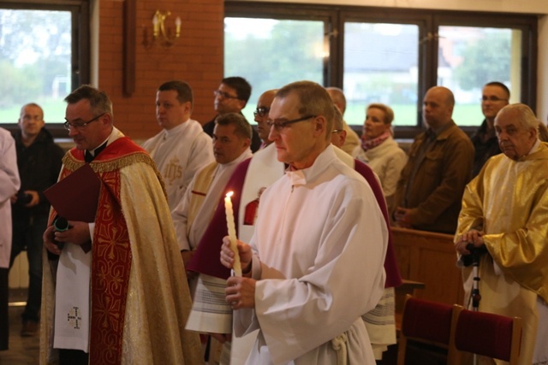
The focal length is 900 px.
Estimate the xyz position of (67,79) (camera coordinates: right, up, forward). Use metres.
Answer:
(-2.09, 1.04, 9.05)

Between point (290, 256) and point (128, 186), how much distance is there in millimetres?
1966

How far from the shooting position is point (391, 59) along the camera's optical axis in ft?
32.9

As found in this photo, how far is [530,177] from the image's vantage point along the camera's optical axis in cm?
529

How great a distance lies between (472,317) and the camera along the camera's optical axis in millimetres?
4461

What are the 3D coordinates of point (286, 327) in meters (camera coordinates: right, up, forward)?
(0.04, -0.46, 2.83)

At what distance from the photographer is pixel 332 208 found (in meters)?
2.88

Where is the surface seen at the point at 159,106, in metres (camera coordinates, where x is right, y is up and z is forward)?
(-0.82, 0.55, 6.43)

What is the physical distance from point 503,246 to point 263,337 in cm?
264

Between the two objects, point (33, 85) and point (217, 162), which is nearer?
point (217, 162)

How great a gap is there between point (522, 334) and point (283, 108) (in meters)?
2.89

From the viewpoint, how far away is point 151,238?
4.72m

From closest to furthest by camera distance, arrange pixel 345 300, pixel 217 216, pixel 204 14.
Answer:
pixel 345 300 → pixel 217 216 → pixel 204 14

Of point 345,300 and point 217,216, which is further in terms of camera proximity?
point 217,216

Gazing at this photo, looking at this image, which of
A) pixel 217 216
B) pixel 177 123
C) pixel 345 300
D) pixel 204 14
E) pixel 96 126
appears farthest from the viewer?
pixel 204 14

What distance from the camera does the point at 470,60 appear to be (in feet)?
33.6

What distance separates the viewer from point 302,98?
9.68 feet

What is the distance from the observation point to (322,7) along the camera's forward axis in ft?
31.7

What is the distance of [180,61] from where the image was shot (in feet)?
29.0

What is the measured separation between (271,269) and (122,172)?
6.37 feet

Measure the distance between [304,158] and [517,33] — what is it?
795 cm

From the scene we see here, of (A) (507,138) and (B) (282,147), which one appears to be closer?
(B) (282,147)

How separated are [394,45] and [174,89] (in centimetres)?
432
